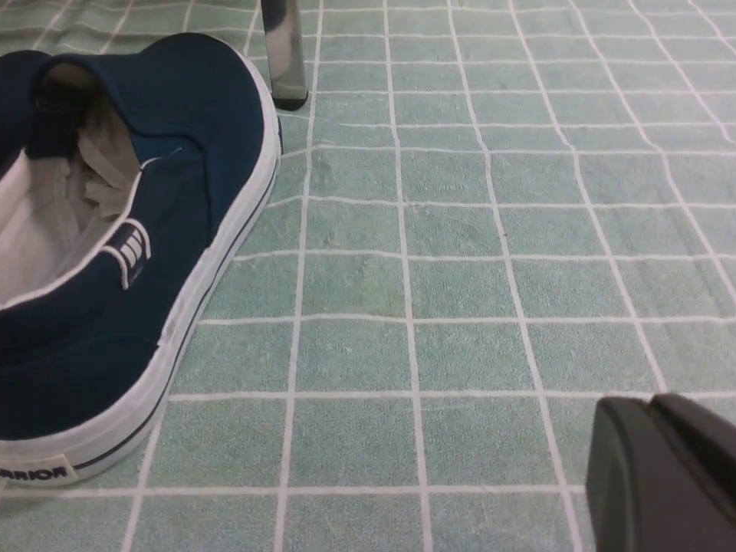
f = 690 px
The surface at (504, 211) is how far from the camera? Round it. 0.38 metres
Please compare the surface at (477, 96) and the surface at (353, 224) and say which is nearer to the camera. the surface at (353, 224)
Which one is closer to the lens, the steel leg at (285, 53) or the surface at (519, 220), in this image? the surface at (519, 220)
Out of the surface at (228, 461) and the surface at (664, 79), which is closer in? the surface at (228, 461)
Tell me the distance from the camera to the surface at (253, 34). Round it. 0.53 metres
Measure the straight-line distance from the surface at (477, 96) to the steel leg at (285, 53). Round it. 0.13 metres
